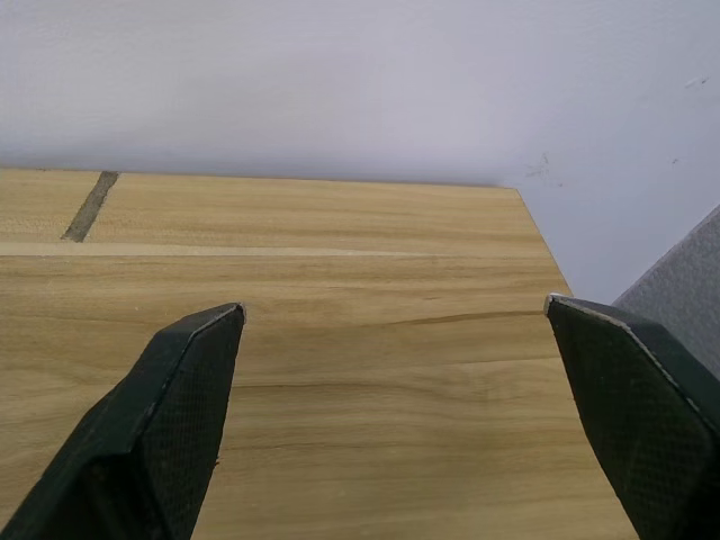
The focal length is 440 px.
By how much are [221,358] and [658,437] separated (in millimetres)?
77

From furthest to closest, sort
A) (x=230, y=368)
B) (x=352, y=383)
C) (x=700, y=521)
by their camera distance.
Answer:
(x=352, y=383)
(x=230, y=368)
(x=700, y=521)

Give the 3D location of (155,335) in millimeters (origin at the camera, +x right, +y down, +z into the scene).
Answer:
(-35, 11, 76)

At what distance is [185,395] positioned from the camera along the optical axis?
69mm

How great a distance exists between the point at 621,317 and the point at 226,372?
7.7 centimetres

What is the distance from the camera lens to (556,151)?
0.300m

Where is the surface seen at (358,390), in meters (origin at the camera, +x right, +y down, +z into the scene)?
(-0.001, 0.043, 0.158)

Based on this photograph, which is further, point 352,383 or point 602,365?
point 352,383

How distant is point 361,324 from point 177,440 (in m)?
0.116

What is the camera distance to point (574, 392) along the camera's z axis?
0.306 ft

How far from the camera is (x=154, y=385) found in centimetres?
6.4

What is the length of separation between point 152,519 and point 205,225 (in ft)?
0.540

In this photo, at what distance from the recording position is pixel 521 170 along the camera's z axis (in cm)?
30.4

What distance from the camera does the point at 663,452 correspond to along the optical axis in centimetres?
6.5

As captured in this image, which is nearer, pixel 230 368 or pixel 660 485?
pixel 660 485

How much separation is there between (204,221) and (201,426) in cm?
15.3

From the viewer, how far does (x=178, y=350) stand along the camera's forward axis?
71mm

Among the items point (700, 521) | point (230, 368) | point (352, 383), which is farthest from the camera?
point (352, 383)

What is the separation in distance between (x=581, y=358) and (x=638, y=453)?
0.021 meters

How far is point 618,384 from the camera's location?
0.246ft

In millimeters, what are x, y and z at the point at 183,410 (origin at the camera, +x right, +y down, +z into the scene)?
(-28, 22, 69)

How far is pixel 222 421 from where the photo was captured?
3.38 inches
